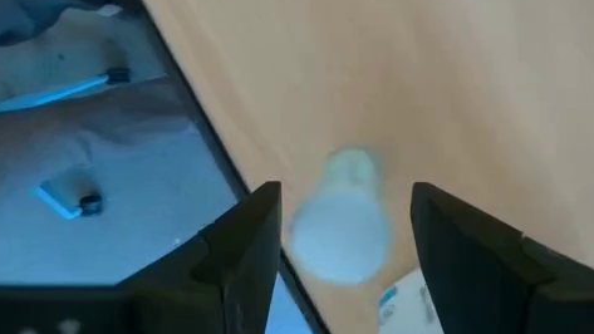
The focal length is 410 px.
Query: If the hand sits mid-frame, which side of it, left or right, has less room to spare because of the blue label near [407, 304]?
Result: right
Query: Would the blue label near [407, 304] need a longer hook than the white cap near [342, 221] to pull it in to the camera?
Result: yes
